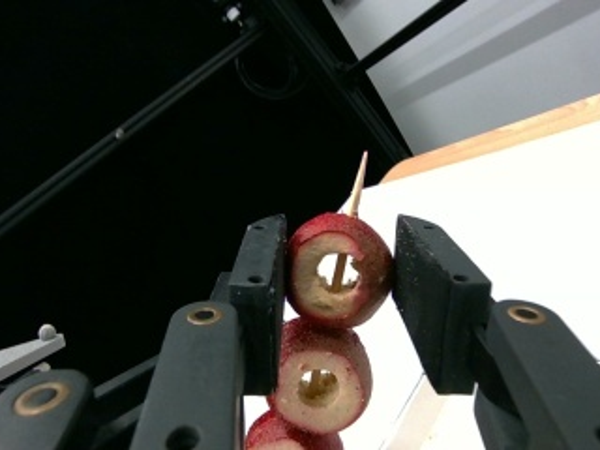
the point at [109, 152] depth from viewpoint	45.9 inches
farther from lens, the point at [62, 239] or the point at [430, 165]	the point at [62, 239]
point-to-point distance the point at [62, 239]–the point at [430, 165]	39.2 inches
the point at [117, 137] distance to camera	46.3 inches
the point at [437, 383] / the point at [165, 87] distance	53.2 inches
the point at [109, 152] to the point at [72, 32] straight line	13.8 inches
